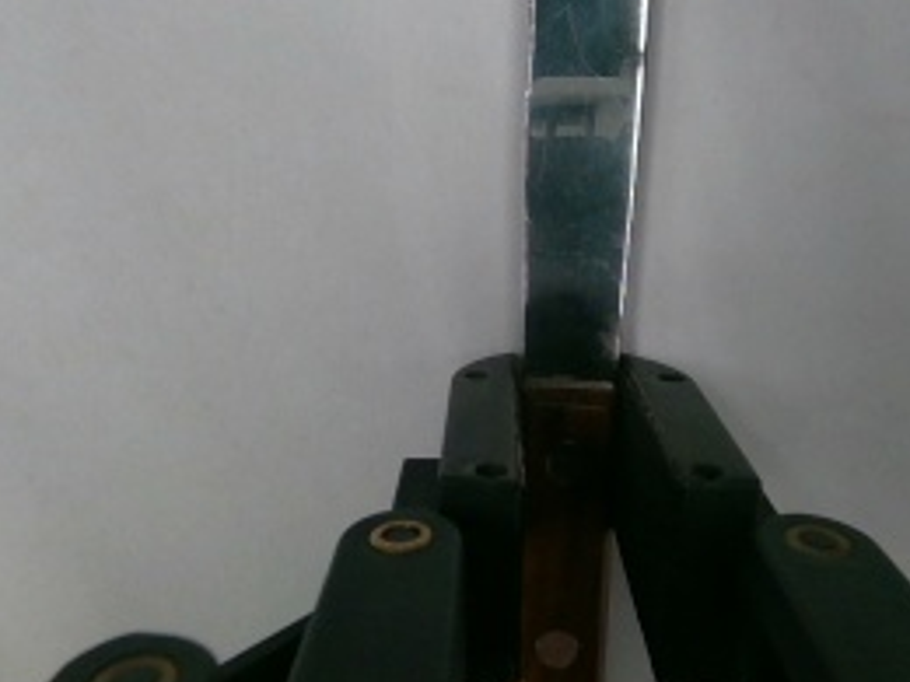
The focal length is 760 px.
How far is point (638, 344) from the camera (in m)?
0.086
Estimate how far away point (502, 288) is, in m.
0.094
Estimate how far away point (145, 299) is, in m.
0.105
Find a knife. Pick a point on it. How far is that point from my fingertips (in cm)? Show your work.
Where the fingertips would meet: pixel (549, 404), depth ≈ 11.2 cm
Knife: pixel (586, 204), depth ≈ 8.3 cm
Forward = object depth - fingertip depth = 8.3 - 11.2 = -2.9 cm
Right of the fingertips ≈ 0.2 cm
Down from the fingertips ≈ -2.3 cm
Straight-line distance = √(forward² + right² + down²) = √((-2.9)² + 0.2² + (-2.3)²) = 3.7 cm
